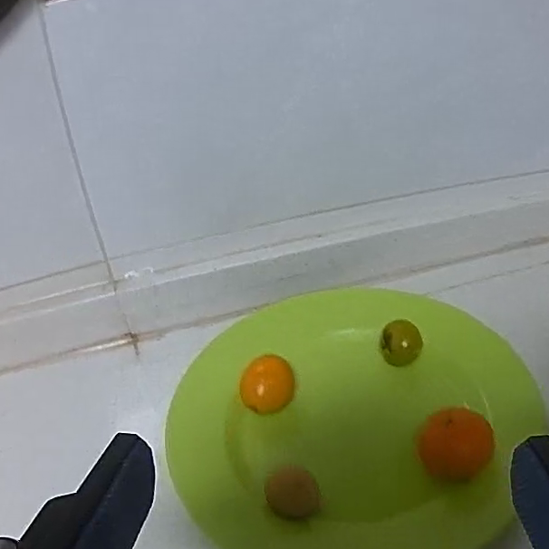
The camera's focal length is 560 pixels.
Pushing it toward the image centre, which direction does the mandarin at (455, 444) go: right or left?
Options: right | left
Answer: left
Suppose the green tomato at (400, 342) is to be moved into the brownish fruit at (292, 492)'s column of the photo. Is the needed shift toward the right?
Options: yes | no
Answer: no
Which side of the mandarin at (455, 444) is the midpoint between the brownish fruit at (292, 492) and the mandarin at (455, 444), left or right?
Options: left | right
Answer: left
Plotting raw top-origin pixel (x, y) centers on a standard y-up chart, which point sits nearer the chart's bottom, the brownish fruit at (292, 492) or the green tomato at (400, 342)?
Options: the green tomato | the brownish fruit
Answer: the green tomato
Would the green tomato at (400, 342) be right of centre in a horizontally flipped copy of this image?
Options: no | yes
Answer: no
